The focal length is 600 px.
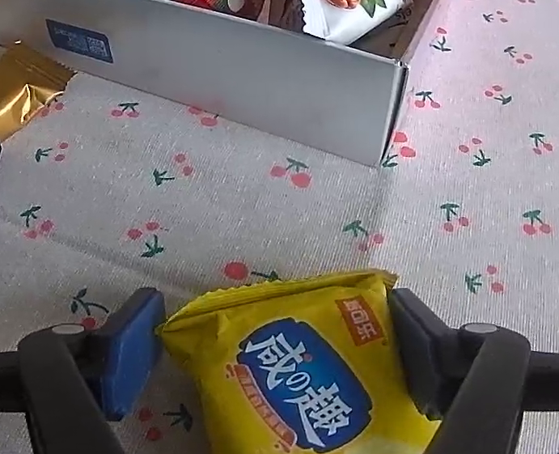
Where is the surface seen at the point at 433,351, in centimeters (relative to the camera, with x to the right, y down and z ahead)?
(2.8, 2.3, 10.6)

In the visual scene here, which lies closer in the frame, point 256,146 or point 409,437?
point 409,437

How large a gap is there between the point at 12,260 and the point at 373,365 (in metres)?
0.117

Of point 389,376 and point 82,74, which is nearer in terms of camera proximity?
point 389,376

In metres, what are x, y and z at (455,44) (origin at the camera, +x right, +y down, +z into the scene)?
(0.080, -0.081, 0.255)

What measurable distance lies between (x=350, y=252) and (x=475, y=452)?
120mm

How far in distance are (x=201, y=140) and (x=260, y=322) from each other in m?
0.100

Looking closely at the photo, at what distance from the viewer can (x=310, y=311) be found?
0.129m

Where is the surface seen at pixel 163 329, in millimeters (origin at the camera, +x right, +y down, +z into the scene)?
(-25, 23, 129)

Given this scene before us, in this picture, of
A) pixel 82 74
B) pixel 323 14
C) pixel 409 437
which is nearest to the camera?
pixel 409 437

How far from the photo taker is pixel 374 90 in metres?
0.182

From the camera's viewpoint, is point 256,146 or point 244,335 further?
point 256,146

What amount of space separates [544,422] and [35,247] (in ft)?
0.517

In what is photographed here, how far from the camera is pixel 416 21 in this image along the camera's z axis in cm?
20.8

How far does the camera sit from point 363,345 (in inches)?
4.91

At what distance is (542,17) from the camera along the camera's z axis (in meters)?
0.274

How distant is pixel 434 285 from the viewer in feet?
0.578

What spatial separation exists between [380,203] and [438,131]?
44 mm

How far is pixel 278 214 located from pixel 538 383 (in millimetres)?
116

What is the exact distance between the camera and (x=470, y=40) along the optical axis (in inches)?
10.12

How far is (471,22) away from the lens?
0.267 m

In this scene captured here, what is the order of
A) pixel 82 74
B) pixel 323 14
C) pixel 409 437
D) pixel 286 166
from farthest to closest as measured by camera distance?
pixel 82 74, pixel 286 166, pixel 323 14, pixel 409 437

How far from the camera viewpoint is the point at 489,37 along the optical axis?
26.0cm
